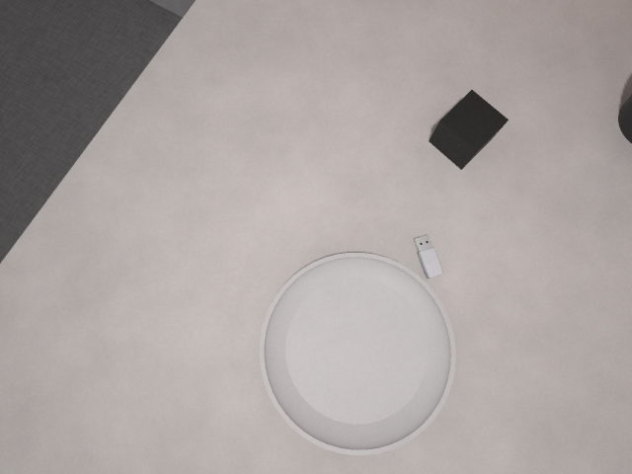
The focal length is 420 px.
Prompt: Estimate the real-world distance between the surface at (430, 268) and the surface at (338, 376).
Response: 115 millimeters

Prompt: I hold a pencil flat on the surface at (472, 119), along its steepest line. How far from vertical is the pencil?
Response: 90°

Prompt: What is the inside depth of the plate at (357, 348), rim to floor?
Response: 10 millimeters

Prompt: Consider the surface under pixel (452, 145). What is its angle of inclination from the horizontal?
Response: 90°

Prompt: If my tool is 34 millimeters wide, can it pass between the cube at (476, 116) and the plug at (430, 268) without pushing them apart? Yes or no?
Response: Yes

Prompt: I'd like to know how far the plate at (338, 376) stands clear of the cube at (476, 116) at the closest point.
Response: 104 millimeters

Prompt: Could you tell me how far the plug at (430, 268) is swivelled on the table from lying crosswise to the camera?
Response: 74°

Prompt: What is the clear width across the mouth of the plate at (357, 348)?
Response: 146 millimeters

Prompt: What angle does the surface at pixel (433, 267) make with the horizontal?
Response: 2°

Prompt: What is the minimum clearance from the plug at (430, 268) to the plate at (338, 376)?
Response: 7 millimeters

